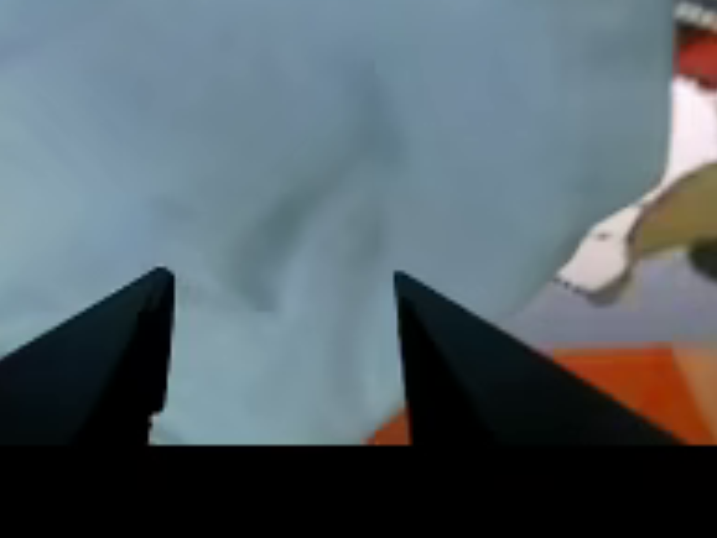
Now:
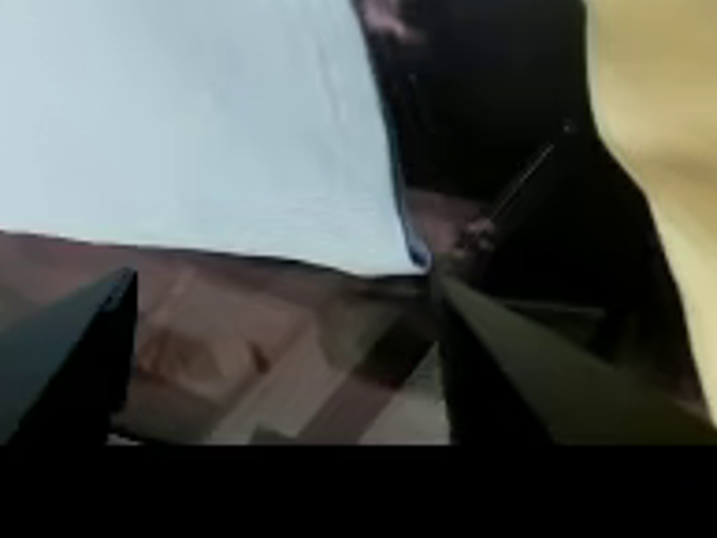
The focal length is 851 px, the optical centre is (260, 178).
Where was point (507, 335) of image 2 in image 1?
on the gripper
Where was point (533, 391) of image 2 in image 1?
on the gripper
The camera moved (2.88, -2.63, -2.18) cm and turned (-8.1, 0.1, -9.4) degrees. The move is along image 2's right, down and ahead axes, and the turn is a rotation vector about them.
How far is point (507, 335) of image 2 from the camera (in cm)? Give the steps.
In image 1: it moves with the camera, so can't triangulate
Depth ≈ 13.3 cm
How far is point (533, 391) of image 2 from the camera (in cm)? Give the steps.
In image 1: it moves with the camera, so can't triangulate
Depth ≈ 11.7 cm
